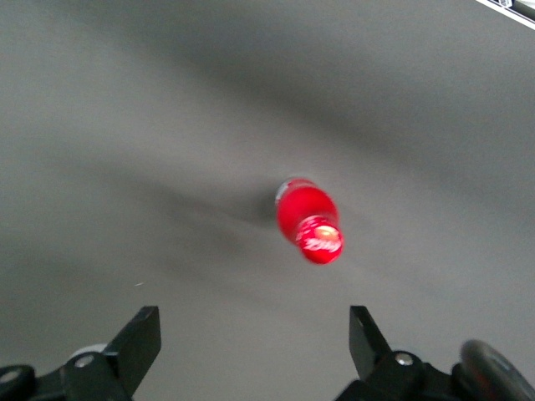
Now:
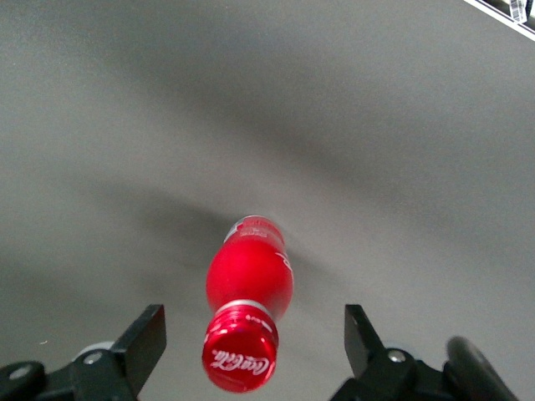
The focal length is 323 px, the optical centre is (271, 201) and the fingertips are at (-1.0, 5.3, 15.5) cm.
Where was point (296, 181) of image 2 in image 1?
[325, 147]
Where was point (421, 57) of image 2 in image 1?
[425, 41]
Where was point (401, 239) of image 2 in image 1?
[414, 190]
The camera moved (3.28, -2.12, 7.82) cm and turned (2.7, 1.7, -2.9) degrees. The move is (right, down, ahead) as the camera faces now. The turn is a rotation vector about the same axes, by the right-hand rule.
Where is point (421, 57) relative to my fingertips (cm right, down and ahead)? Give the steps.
In image 1: (425, 41)
Lens distortion: small
With the camera's turn undone = (425, 41) rotated by (-2.7, -1.7, 2.9) degrees = (418, 69)
Shift in y = 69 - 57 = 12 px
Pixels from centre = 69 - 201 = -132 px
Depth = (focal length * move down - pixels from centre * move ahead) / shift = (323 * (-2.12) - (-132) * 7.82) / 12 = (-684.76 - (-1032.24)) / 12 = 347.48 / 12 = 29.0 cm
Right of the camera ~ 13.7 cm
Down from the camera ~ -13.1 cm
From the fingertips = (right, down, depth) - fingertips = (13.7, -13.1, 29.0) - (-1.0, 5.3, 15.5) = (14.7, -18.4, 13.5) cm
Is that point where the fingertips would close? no
